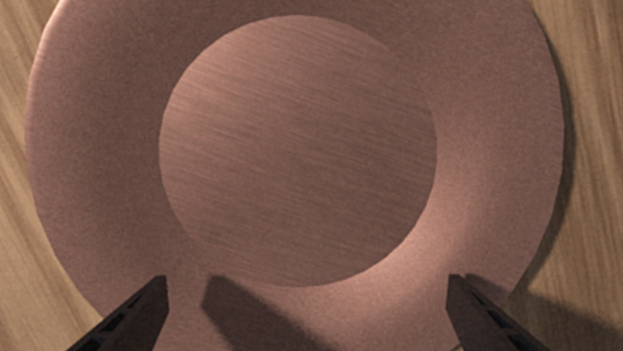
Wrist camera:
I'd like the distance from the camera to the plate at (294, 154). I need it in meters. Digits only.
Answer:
0.177
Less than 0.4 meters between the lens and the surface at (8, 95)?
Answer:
Yes
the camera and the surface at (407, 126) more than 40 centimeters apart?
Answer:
No
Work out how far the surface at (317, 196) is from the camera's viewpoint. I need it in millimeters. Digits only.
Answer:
182
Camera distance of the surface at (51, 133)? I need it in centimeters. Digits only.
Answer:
16.1
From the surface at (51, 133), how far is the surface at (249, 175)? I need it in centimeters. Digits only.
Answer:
7.1
